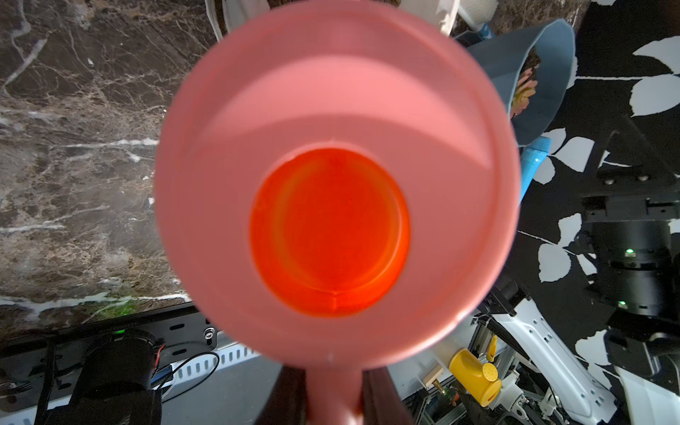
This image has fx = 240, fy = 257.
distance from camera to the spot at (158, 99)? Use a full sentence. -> The range from the camera to the spot at (158, 99) is 8.9 in.
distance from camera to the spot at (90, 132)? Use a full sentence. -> The range from the camera to the spot at (90, 132) is 8.3 in.
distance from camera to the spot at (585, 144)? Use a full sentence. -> The range from the camera to the spot at (585, 144) is 22.5 in.
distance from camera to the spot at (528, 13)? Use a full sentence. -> The range from the camera to the spot at (528, 13) is 16.8 in.
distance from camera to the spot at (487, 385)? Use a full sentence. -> The range from the camera to the spot at (487, 385) is 2.9 in.
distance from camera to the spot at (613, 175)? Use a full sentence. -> The range from the camera to the spot at (613, 175) is 9.2 in.
